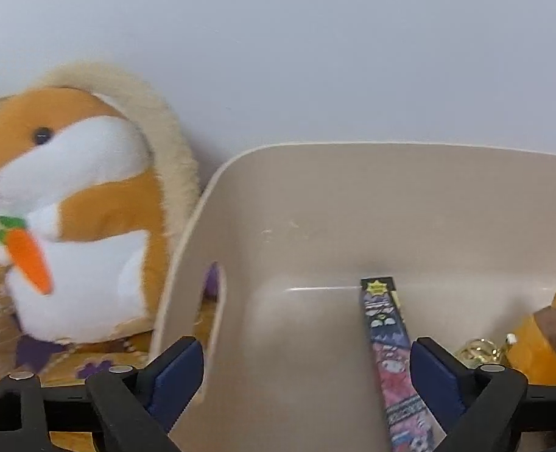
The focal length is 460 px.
Of the two, the point at (455,438) and the point at (20,150), the one nearest the camera is the point at (455,438).
In camera coordinates, the point at (154,374) has a depth of 11 cm.
For the point at (329,279) versus the point at (213,250), closer to the camera is the point at (213,250).
From where the picture was taken, the point at (483,200) is about 26 cm away.
The estimated depth of the point at (477,108) from the camera is 38 cm.
The Euclidean distance from the point at (213,250) to the point at (483,200) measures 17 cm.
A string stretched from the point at (329,279) to the point at (20,150) would measure 21 cm.
The point at (154,374) lies at a distance from the point at (477,108) of about 38 cm.
